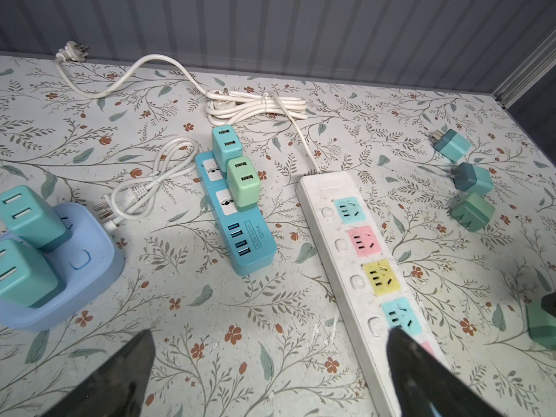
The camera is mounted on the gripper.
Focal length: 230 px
Looking at this frame, how far are the fingertips from the teal charger at column 18, row 275 in m? Leave out the unit.
0.200
What side-to-side motion aligns the claw with the blue power strip in m?
0.020 left
Need to know: does aligning with the teal socket block at column 30, row 218 require a leftward move of the jaws? Return a boolean.
True
The teal socket block at column 30, row 218: still ahead of the fingertips after they advance 0.05 m in the direction they face? Return a boolean.
True
What is the projected distance from the fingertips to the blue power strip along the approach direction in m? Leave out the unit.
0.156
